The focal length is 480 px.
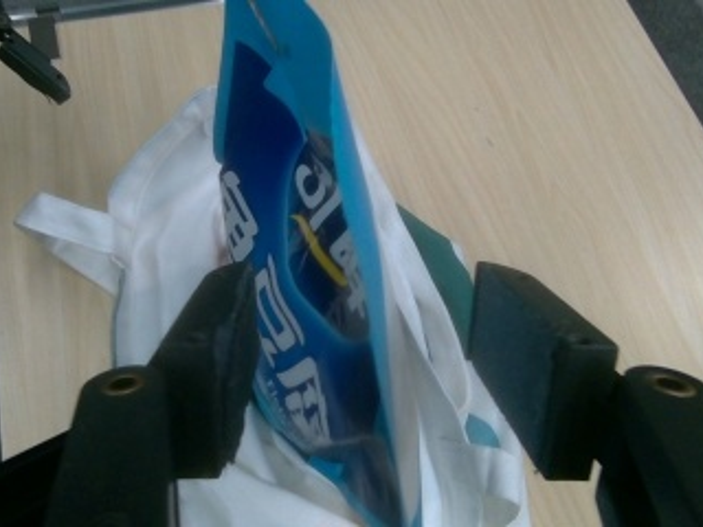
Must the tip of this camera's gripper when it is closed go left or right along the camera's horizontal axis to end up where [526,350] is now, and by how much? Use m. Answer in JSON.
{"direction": "right", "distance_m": 0.028}

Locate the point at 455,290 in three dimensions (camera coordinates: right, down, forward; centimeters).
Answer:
(6.5, 1.7, 30.7)

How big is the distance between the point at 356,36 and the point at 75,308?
32.0 centimetres

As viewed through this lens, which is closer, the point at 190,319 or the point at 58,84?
the point at 190,319

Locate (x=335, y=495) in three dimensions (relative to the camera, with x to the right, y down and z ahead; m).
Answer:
(-0.009, 0.128, 0.264)

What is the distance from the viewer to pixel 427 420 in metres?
0.29

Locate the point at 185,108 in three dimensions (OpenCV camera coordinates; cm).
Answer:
(-10.4, -9.7, 29.2)

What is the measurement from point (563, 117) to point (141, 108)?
1.160 ft

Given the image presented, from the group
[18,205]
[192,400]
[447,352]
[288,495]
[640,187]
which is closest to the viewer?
[192,400]

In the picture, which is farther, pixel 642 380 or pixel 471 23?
pixel 471 23

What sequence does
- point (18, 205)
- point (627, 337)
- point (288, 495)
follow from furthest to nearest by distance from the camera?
1. point (627, 337)
2. point (18, 205)
3. point (288, 495)

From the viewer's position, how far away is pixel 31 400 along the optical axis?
292 mm

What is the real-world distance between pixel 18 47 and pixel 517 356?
29.9 cm

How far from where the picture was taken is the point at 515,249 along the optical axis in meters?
0.38

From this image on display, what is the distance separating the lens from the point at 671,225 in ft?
1.32

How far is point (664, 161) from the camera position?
42.2cm

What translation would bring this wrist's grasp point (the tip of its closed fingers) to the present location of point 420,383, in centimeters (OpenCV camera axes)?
(3.9, 6.5, 17.5)

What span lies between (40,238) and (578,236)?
15.93 inches

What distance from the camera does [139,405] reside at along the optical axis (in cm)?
6.1

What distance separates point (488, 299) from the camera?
0.10 meters

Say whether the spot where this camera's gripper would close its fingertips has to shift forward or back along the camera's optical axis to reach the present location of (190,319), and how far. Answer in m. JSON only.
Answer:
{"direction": "back", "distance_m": 0.037}

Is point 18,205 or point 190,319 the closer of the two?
point 190,319

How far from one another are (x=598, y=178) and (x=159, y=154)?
1.129 feet

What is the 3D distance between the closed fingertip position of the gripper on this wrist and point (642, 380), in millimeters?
59

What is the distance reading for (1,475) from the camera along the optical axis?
2.33 inches

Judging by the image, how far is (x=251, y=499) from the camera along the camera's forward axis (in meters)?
0.25

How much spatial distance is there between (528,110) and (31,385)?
0.43 meters
